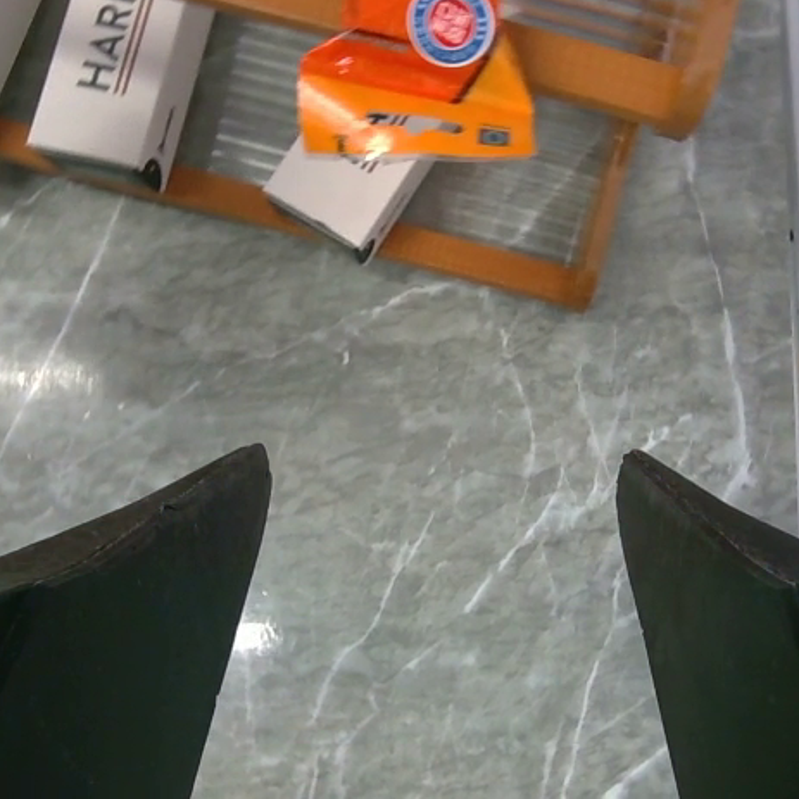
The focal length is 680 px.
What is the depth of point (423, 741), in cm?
36.9
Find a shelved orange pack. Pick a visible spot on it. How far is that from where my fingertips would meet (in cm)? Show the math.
Where the fingertips would meet: at (437, 465), depth ≈ 14.9 cm
Shelved orange pack: at (420, 78), depth ≈ 20.6 cm
Ahead = object depth − fingertip depth = 20.6 − 14.9 = 5.7 cm
Right of the fingertips ≈ -0.7 cm
Down from the fingertips ≈ -11.1 cm
Straight-line distance = √(ahead² + right² + down²) = √(5.7² + (-0.7)² + (-11.1)²) = 12.5 cm
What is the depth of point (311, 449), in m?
0.38
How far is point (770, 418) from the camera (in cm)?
39.1
